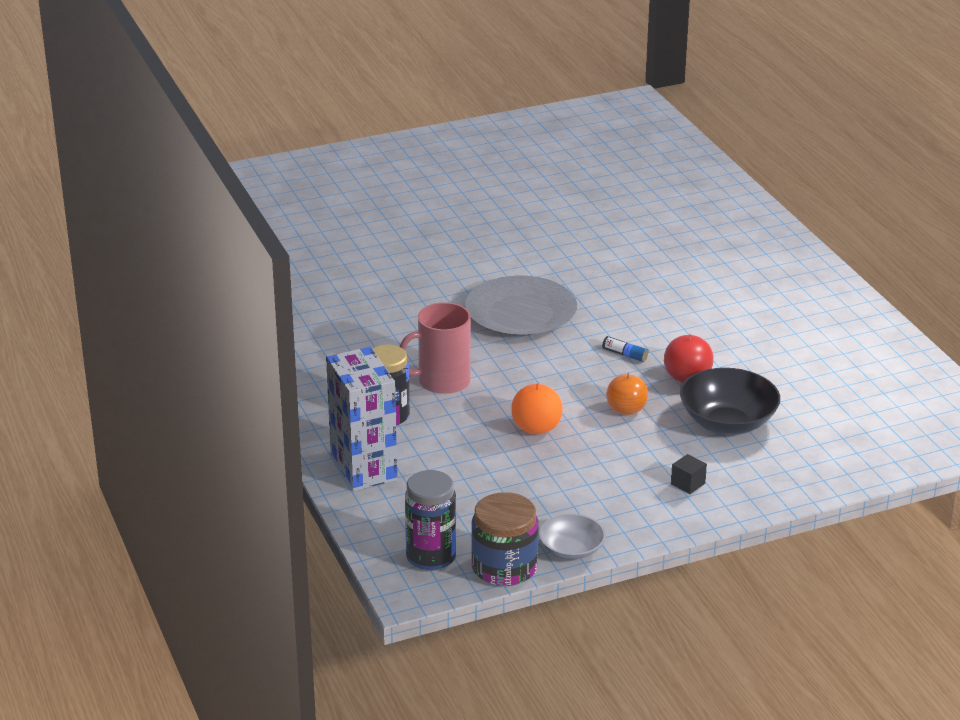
The camera sees the plate at (521, 304) at a depth of 3.26 meters.
Along the camera's viewing axis, point (747, 389) is 3.03 meters out.
Measured point to point, the box at (362, 418) and the jar at (430, 520) are 0.21 meters apart.
